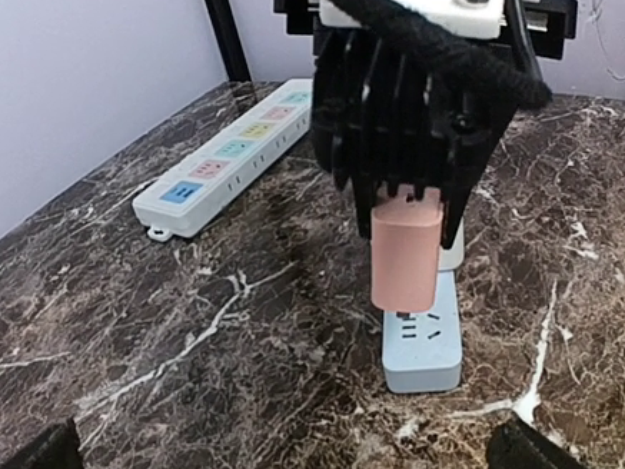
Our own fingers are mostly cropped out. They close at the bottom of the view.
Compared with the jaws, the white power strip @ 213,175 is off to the left.
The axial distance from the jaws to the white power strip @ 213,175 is 15in.
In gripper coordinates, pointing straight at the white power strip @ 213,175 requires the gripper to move down.
